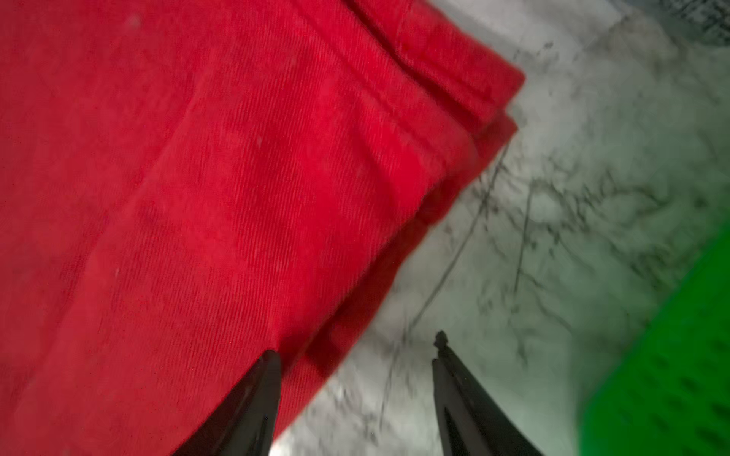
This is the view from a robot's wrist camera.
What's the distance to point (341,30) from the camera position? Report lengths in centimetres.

10.5

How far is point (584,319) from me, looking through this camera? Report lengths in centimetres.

11.9

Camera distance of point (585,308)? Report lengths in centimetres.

11.9

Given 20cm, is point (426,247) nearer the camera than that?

yep

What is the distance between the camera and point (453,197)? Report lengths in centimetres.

11.8

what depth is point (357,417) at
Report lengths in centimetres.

11.9

